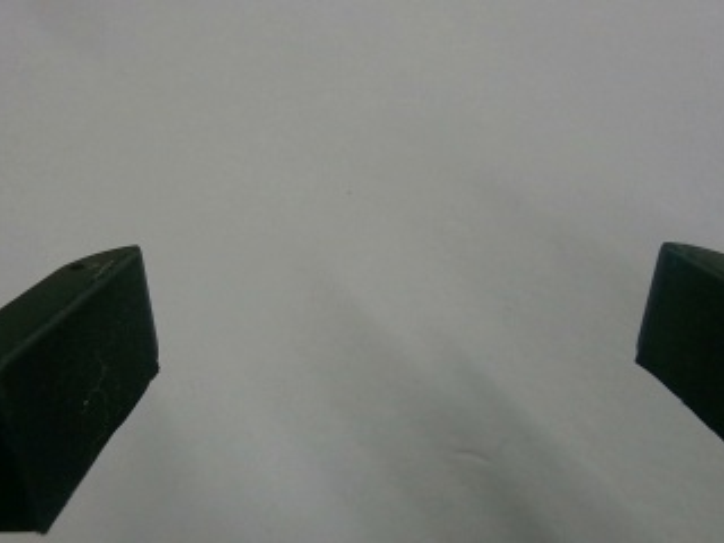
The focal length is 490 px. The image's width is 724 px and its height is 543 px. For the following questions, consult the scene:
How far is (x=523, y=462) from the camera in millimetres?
130

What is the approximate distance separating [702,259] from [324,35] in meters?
0.208

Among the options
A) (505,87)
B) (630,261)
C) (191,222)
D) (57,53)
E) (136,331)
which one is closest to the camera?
(136,331)

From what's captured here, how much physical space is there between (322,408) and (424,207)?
80mm

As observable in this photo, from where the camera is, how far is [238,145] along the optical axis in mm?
202

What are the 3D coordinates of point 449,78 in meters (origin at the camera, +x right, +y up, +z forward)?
(0.038, 0.084, 0.213)

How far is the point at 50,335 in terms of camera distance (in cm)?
6.3

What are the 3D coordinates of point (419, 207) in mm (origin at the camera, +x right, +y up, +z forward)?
(21, 23, 178)

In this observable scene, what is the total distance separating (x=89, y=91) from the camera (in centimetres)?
23.0

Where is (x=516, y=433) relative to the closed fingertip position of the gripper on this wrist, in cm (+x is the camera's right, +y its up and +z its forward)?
(3.4, -3.8, 2.1)

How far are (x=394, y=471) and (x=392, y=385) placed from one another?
2.4 centimetres

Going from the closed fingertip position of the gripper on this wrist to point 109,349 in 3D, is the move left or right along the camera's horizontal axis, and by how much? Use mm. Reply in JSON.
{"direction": "left", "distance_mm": 48}

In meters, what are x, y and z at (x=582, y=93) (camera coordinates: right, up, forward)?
(0.090, 0.072, 0.200)

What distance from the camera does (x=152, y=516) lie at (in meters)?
0.130

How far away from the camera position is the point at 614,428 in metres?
0.132

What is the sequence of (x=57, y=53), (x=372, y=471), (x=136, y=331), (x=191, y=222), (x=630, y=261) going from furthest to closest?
(x=57, y=53) → (x=191, y=222) → (x=630, y=261) → (x=372, y=471) → (x=136, y=331)

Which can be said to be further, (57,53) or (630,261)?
(57,53)

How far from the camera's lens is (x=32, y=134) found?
8.51 inches

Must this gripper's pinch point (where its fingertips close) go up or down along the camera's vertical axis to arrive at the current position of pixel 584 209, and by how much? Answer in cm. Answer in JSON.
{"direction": "up", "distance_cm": 2.8}

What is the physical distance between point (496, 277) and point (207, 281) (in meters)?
0.097

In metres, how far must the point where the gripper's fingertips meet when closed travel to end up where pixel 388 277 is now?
0.051

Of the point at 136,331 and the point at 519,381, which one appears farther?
the point at 519,381

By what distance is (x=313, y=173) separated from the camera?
19.0 centimetres

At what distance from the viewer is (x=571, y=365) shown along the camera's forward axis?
0.467 ft

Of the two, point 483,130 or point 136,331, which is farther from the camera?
point 483,130

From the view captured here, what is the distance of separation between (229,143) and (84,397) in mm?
152
